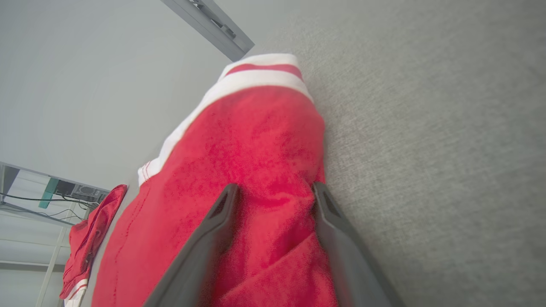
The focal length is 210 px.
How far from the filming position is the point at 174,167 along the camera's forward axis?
108 mm

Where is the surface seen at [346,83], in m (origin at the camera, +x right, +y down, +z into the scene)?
(0.040, -0.047, 0.114)

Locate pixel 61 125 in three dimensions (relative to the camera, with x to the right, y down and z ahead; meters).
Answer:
(-0.693, -0.146, 0.668)

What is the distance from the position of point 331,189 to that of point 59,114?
88.6 centimetres

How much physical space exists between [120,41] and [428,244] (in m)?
0.657

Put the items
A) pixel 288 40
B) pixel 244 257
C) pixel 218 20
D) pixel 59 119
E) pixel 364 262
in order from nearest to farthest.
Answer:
pixel 364 262 → pixel 244 257 → pixel 288 40 → pixel 218 20 → pixel 59 119

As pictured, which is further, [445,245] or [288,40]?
[288,40]

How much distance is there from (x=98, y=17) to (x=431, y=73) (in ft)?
2.036

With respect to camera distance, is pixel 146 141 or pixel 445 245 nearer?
pixel 445 245

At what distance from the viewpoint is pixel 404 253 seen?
7.1 cm

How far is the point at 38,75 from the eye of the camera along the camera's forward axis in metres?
0.514

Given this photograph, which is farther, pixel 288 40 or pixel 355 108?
pixel 288 40

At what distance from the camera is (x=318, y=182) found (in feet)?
0.324

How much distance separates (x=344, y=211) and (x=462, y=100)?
60 millimetres

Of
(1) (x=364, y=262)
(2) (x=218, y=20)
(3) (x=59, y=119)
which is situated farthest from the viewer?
(3) (x=59, y=119)

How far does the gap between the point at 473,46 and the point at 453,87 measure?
0.75 inches

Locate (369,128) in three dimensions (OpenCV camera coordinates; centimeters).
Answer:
(4.4, -1.9, 9.5)

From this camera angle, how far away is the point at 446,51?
0.276 ft

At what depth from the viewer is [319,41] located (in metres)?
0.145

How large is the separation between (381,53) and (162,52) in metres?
0.562

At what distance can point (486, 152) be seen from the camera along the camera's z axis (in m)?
0.065

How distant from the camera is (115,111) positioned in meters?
0.647

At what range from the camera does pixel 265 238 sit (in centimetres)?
8.4
